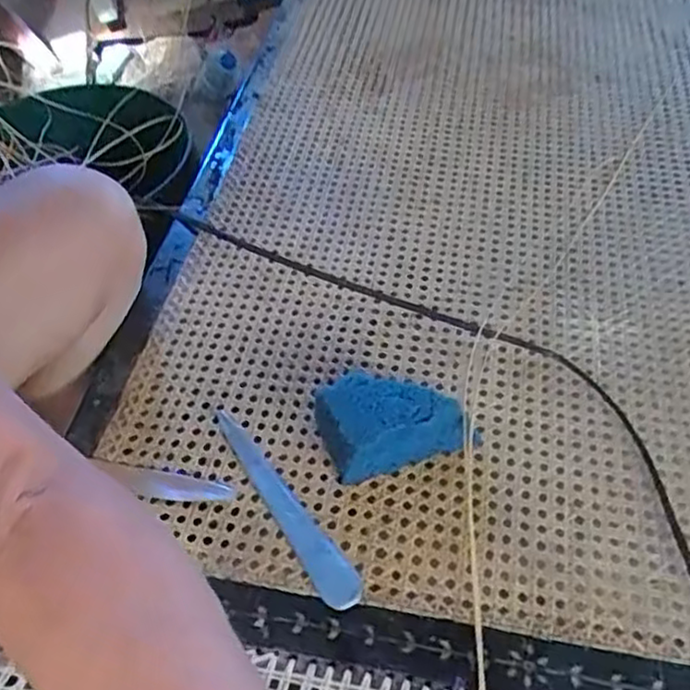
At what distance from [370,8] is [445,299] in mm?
652

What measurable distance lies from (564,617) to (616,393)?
200 mm

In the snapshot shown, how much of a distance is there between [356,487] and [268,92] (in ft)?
1.925

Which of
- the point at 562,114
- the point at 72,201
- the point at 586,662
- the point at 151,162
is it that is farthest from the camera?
the point at 562,114

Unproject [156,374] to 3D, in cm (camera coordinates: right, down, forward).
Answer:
(-16.5, 2.6, 61.2)

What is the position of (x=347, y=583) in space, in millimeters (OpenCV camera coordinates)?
(2, 169, 495)

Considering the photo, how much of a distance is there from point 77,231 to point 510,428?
399 millimetres

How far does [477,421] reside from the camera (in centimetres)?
57.0

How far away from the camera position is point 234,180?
31.06 inches

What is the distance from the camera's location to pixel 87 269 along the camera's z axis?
606 mm

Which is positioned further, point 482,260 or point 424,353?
point 482,260

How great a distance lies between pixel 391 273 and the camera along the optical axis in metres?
0.695

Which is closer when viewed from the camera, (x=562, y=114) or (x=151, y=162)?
(x=151, y=162)

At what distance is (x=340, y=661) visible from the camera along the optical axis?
0.463 m

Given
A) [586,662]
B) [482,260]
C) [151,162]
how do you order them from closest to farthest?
[586,662] → [482,260] → [151,162]

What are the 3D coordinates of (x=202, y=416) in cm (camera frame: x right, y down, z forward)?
(-11.8, 5.9, 58.3)

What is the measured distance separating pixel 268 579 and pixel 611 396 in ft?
1.044

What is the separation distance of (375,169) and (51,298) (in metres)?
0.390

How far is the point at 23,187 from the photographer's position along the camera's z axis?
1.945ft

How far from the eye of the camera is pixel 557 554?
50.4 centimetres

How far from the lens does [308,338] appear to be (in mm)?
639

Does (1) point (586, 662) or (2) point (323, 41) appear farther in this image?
(2) point (323, 41)

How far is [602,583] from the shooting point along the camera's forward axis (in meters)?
0.490
